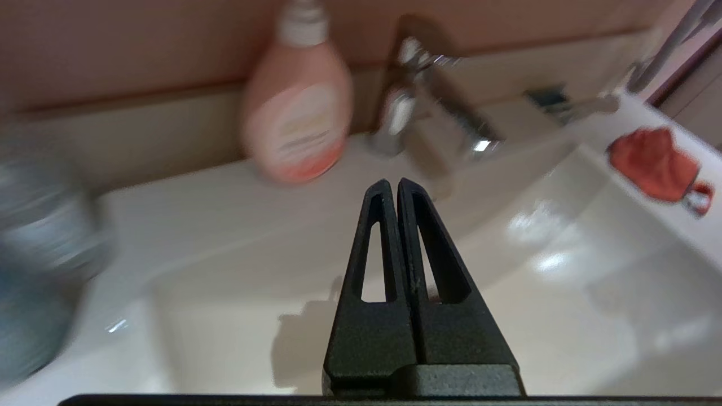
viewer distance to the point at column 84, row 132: 32.2 cm
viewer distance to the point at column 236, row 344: 37.0 cm
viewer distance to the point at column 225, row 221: 37.1 cm
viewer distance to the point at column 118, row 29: 28.5 cm
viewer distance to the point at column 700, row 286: 43.9 cm
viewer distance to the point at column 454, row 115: 32.0 cm
